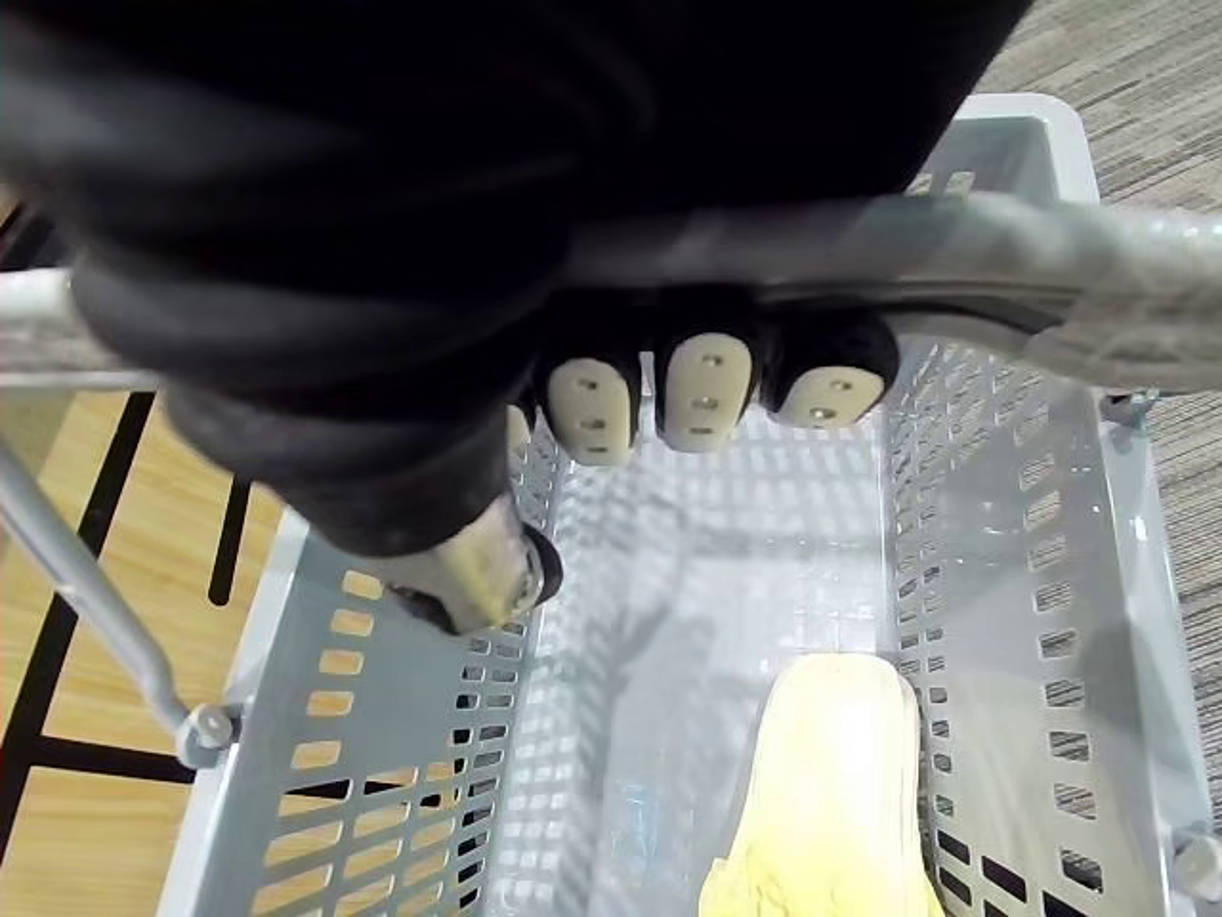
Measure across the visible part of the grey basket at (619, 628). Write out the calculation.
Actual size ≈ 24.2 cm
Opposite edges: (247, 628), (1179, 628)
Apparent size = 1179 - 247 = 932 px
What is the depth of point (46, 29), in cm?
3.8
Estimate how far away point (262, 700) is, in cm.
17.3
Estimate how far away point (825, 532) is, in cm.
31.5
